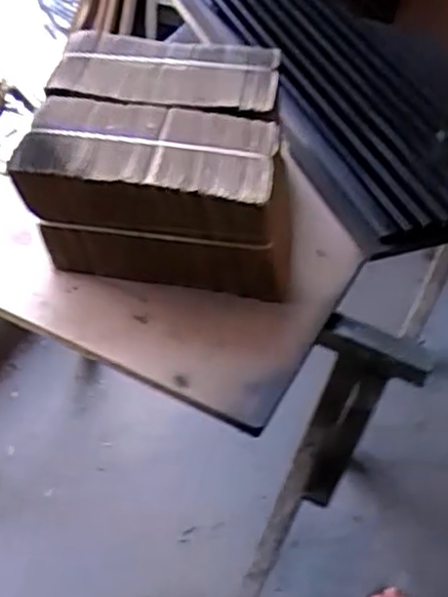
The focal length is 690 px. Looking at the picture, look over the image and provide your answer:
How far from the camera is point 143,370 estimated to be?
84.0 centimetres

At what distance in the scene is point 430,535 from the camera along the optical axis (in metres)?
1.300

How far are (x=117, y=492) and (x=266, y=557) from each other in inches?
14.12

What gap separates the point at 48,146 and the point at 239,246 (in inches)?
10.60

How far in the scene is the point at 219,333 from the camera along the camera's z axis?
0.885 m

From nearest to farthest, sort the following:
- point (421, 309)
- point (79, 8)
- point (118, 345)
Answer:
point (118, 345) → point (421, 309) → point (79, 8)

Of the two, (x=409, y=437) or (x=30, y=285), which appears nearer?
(x=30, y=285)

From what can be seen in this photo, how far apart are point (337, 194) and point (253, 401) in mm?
478

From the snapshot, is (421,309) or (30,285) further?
(421,309)

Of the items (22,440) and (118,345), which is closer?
(118,345)

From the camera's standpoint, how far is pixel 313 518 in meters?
1.343

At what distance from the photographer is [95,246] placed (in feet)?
2.992

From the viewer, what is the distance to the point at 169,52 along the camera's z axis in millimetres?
1030

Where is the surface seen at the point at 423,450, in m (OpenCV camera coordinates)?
(0.430, 0.330, 1.504)

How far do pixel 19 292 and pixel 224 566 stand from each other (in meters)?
0.678

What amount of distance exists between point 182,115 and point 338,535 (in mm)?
847

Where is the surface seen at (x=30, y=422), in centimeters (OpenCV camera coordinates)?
(-41.9, 26.5, 144.9)

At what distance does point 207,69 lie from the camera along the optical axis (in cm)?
104.1

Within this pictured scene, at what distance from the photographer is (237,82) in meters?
1.050

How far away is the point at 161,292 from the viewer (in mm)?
932

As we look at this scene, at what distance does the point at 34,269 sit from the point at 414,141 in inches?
25.80

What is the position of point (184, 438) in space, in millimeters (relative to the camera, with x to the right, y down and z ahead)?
(-84, 296, 1441)

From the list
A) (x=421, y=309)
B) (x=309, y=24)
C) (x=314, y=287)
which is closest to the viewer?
(x=314, y=287)
